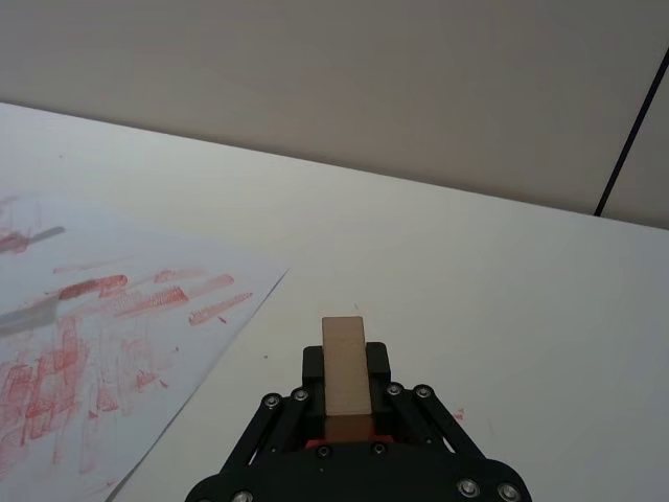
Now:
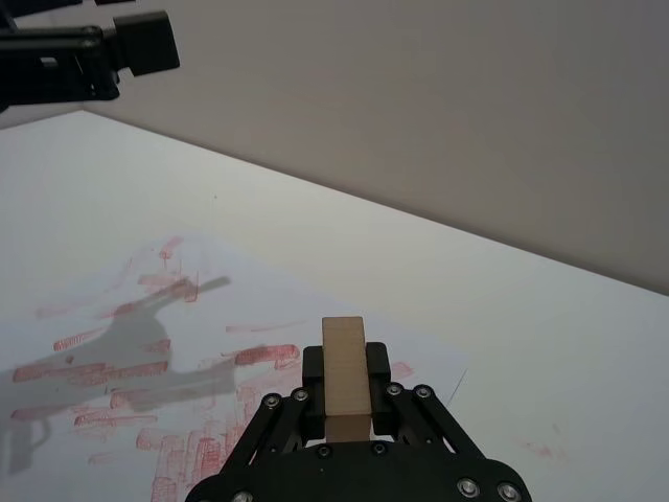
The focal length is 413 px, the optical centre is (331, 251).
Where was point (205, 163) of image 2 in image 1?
[51, 125]
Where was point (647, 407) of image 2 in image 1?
[436, 279]
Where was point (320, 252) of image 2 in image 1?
[162, 194]
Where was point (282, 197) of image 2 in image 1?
[131, 149]
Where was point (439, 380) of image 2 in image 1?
[260, 285]
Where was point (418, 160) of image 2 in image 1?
[253, 96]
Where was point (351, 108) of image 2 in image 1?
[181, 49]
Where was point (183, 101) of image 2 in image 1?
[17, 61]
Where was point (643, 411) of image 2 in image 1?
[432, 283]
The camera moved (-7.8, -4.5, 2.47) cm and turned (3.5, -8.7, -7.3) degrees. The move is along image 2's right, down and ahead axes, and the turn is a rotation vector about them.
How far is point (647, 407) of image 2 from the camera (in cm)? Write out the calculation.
Same point in image 1: (436, 279)
Lens distortion: small
Without the rotation = (436, 279) rotated by (-3.5, 8.7, 7.3) degrees = (500, 325)
Shift in x = 500 - 647 = -147 px
Pixels from centre = 500 - 331 = 169 px
Depth = (focal length * move right - pixels from centre * move ahead) / shift = (413 * (-7.8) - 169 * 2.47) / (-147) = (-3221.4 - 417.43) / (-147) = -3638.83 / (-147) = 24.8 cm
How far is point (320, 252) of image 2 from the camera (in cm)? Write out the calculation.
Same point in image 1: (162, 194)
Lens distortion: small
Without the rotation = (162, 194) rotated by (-3.5, 8.7, 7.3) degrees = (239, 206)
Shift in x = 239 - 320 = -81 px
Pixels from centre = 239 - 331 = -92 px
Depth = (focal length * move right - pixels from centre * move ahead) / shift = (413 * (-7.8) - (-92) * 2.47) / (-81) = (-3221.4 - (-227.24)) / (-81) = -2994.16 / (-81) = 37.0 cm
